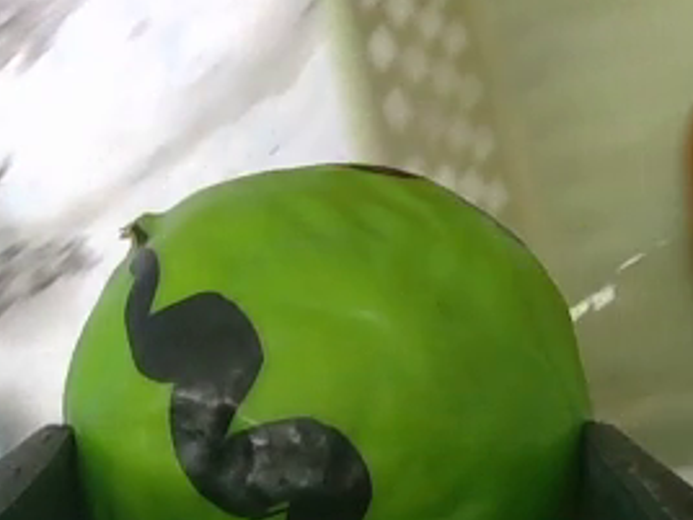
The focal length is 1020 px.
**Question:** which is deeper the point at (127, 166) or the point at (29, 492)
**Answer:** the point at (127, 166)

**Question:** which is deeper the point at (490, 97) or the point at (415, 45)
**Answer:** the point at (490, 97)

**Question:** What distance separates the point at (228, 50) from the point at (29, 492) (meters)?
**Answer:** approximately 0.240 m

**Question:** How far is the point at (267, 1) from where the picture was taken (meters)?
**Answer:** approximately 0.332 m

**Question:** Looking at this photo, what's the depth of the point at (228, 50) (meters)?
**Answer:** approximately 0.338 m

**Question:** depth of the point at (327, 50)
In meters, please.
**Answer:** approximately 0.321 m

